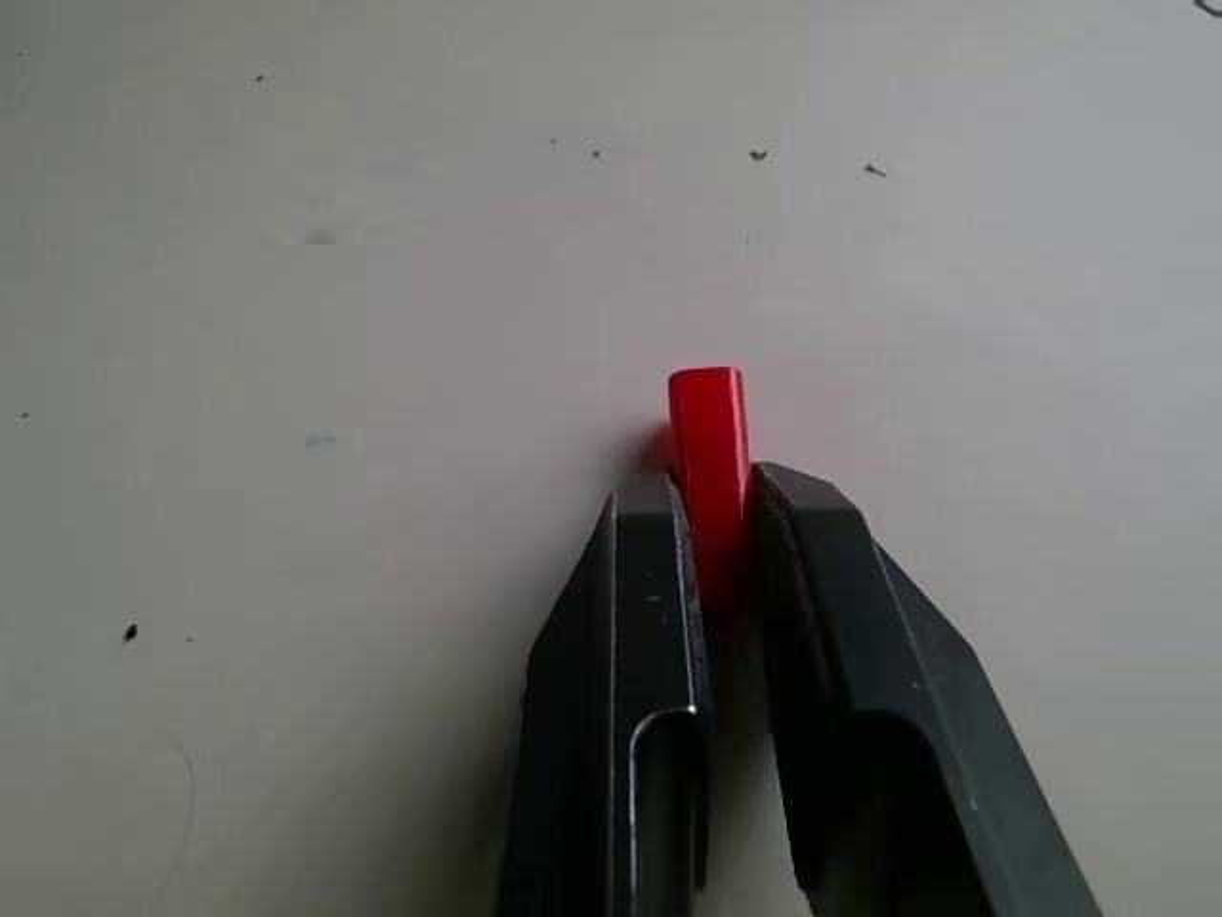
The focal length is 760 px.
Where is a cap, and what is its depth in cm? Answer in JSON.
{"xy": [711, 449], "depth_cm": 9.7}
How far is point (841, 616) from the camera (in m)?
0.066
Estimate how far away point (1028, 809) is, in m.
0.056
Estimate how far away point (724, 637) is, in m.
0.092
